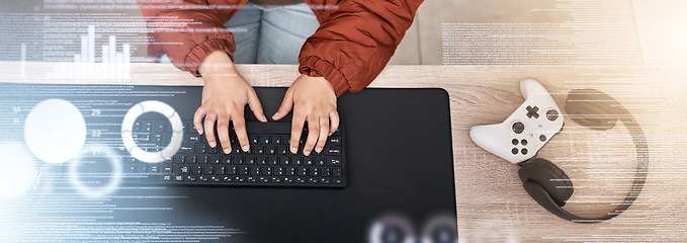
The z-distance from the camera to the white game controller is 768mm.
The distance from the camera to the black headphones is 726mm.
From the lens, the black wireless keyboard is about 750mm away.
From the lens, the spot at (530, 140) is about 757mm away.
The headphone ear cup seen at (547, 179) sits 723mm from the camera.
The range from the camera to the spot at (240, 88) is 786mm.
